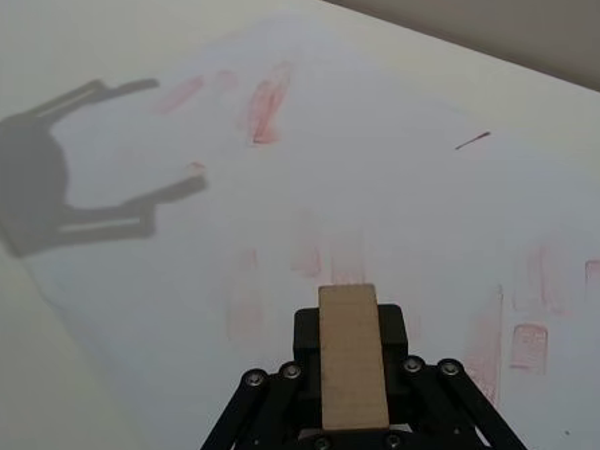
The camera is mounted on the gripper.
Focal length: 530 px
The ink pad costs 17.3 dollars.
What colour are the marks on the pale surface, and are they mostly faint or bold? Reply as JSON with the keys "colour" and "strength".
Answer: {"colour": "red", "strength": "faint"}
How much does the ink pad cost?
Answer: The ink pad costs 17.3 dollars.
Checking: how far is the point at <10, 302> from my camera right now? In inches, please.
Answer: Estimated at 8.9 inches.
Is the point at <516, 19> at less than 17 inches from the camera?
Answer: yes
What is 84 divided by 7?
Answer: It is 12.
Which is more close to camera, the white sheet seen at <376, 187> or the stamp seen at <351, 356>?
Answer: The stamp, it seems.
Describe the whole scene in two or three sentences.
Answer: A black robotic gripper holds a tan block over a pale surface covered with a white sheet. Faint reddish smears and marks are scattered across the sheet. A grey shadow with two prongs falls on the left side.
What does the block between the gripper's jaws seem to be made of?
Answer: It seems to be made of wood.
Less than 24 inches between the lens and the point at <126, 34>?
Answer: yes
